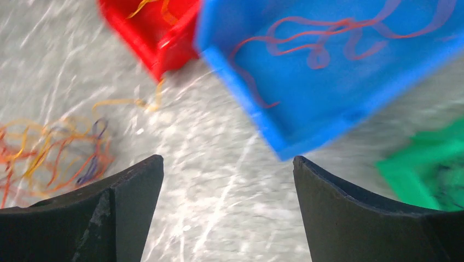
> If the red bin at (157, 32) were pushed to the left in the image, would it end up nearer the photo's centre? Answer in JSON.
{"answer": "no"}
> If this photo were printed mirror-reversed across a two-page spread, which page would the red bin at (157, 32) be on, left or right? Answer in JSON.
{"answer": "right"}
